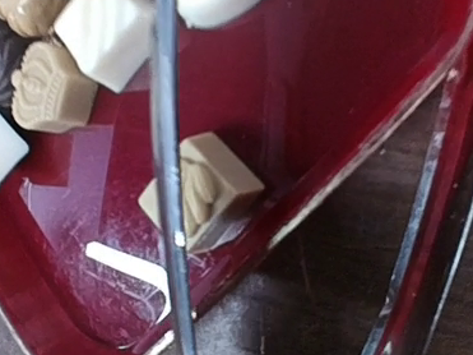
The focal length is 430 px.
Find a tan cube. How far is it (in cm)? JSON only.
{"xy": [221, 189], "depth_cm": 9.5}
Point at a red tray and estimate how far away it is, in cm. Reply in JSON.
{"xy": [305, 82], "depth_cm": 10.6}
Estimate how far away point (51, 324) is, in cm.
11.8
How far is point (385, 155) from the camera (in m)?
0.101
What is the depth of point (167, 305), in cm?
11.6
